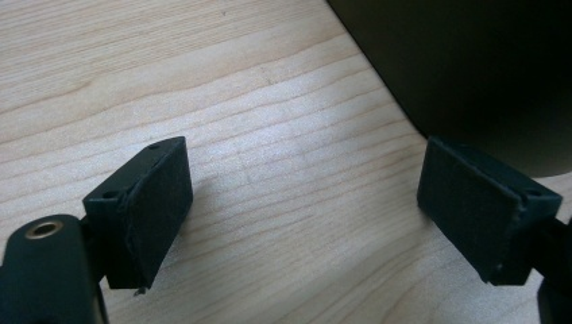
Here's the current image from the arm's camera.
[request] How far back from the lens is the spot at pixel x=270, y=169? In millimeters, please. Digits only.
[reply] 105
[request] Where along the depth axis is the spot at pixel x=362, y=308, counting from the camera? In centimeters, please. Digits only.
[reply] 8.7
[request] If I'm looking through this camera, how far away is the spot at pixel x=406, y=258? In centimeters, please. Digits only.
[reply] 9.3
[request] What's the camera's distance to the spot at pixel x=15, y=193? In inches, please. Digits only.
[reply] 3.9
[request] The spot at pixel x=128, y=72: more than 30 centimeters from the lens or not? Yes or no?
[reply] no
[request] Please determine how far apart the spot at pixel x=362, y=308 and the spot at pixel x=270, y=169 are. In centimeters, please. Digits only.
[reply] 5.3
